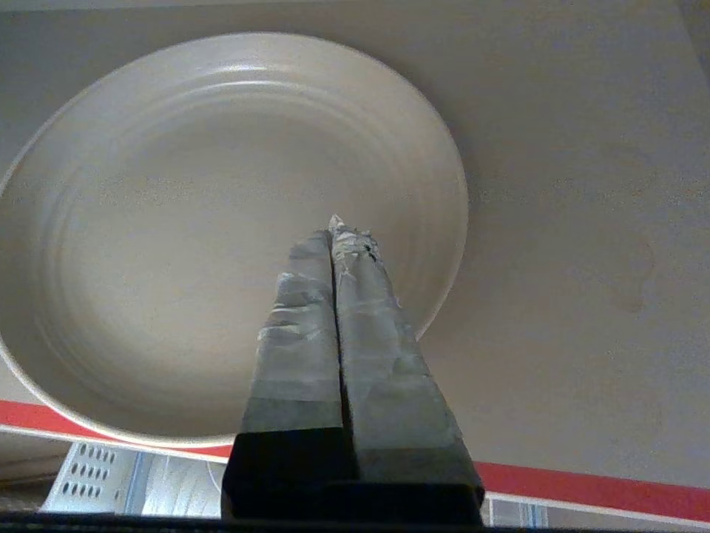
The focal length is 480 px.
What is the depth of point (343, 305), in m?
0.101
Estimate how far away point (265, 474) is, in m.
0.068
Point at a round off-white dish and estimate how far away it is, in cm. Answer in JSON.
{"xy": [248, 134], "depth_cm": 24.5}
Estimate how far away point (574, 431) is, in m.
0.165
